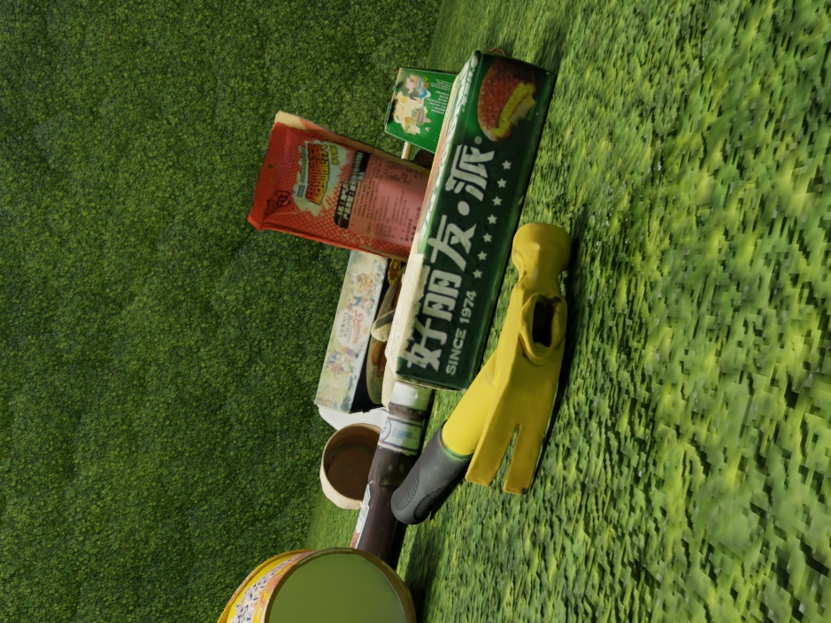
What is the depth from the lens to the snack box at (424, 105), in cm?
100.4
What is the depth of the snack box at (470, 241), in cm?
62.3
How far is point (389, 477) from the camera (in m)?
0.741
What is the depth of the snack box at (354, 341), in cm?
90.0
